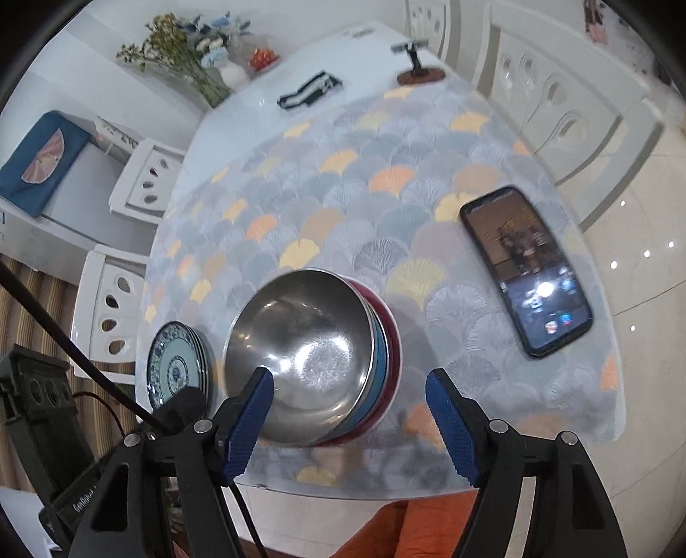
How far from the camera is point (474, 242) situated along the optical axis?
223 millimetres

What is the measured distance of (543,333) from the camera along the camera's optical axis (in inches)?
6.89

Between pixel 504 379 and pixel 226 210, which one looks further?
pixel 226 210

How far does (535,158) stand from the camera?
0.694ft

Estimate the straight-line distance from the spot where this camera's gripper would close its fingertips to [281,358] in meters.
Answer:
0.087

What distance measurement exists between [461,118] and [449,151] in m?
0.072

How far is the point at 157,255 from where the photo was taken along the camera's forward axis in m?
0.494

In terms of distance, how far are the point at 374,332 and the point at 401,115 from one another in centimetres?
33.7

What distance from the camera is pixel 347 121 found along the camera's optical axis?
34.6cm

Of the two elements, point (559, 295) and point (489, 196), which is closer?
point (559, 295)

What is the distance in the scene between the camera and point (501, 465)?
0.179 ft

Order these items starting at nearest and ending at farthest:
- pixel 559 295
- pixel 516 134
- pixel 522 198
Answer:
pixel 559 295, pixel 522 198, pixel 516 134

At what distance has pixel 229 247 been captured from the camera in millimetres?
373

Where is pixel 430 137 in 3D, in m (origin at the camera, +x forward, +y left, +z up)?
(0.276, -0.110, 0.214)

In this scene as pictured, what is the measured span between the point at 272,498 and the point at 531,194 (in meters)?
1.459

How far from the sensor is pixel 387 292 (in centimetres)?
25.1

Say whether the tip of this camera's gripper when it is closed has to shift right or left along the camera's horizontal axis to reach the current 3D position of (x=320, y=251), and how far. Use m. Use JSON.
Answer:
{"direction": "left", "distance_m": 0.029}

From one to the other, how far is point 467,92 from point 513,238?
0.270m

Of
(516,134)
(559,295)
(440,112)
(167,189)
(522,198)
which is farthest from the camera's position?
(167,189)

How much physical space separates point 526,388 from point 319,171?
35.7 cm

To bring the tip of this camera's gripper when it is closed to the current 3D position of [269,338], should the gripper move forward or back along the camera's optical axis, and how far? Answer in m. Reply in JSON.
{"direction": "forward", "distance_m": 0.069}

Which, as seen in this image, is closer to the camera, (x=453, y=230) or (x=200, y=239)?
(x=453, y=230)

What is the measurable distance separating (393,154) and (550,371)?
298 millimetres

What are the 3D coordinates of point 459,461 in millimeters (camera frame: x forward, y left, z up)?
(73, -39, -53)

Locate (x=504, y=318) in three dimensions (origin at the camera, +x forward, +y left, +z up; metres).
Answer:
(0.199, -0.138, -0.012)

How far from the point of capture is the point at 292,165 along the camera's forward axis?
36.6cm

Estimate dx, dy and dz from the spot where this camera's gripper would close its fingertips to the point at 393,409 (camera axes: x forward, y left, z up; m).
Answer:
(0.090, -0.042, -0.056)
